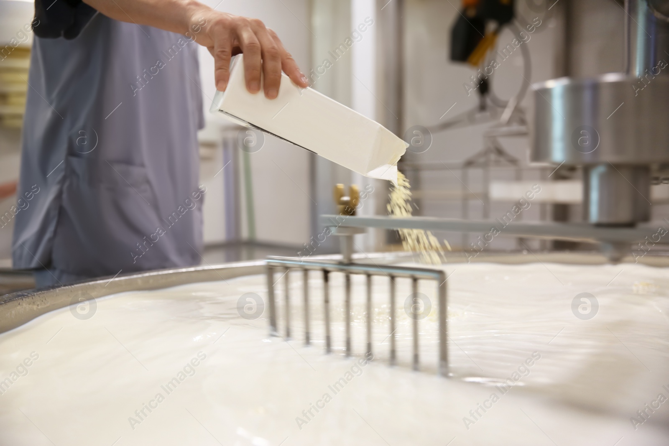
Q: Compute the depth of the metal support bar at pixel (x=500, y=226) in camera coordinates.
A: 0.677 metres
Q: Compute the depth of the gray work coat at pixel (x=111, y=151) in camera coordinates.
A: 1.220 metres
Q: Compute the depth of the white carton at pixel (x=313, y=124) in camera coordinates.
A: 0.773 metres
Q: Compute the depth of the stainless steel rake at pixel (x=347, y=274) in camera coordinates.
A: 0.847 metres
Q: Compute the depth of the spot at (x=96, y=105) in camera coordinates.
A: 1.195 metres
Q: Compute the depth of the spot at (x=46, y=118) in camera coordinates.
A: 1.216 metres
